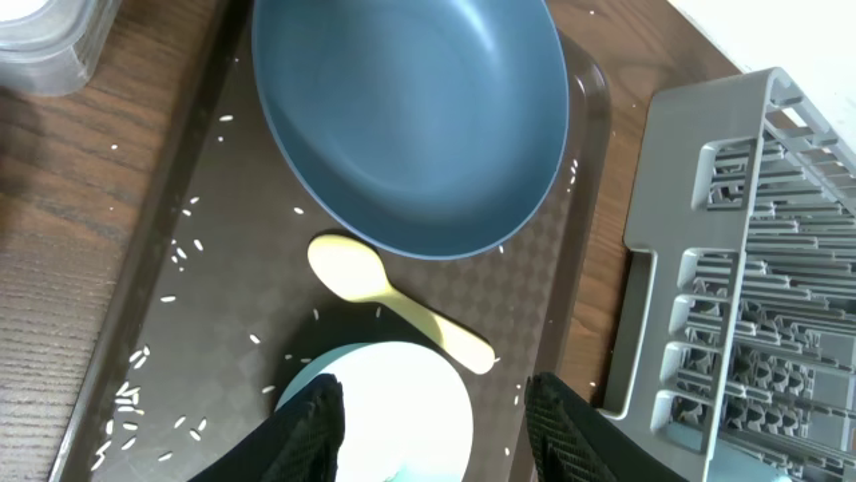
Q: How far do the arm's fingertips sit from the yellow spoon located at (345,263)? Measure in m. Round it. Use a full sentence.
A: The gap from the gripper tips to the yellow spoon located at (345,263) is around 0.17 m.
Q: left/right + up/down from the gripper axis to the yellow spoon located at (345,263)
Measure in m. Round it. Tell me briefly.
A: It's 0.05 m left and 0.05 m down.
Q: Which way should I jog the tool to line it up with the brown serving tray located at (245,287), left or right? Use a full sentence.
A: With respect to the fingers, the brown serving tray located at (245,287) is located on the left.
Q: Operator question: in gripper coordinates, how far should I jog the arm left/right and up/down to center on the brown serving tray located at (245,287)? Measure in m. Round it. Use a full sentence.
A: It's 0.10 m left and 0.05 m down in the gripper's frame.
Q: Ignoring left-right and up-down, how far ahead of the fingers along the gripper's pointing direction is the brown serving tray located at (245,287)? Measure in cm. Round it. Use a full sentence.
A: In the gripper's forward direction, the gap from the tips to the brown serving tray located at (245,287) measures 13 cm.
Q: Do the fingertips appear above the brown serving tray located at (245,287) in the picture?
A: No.
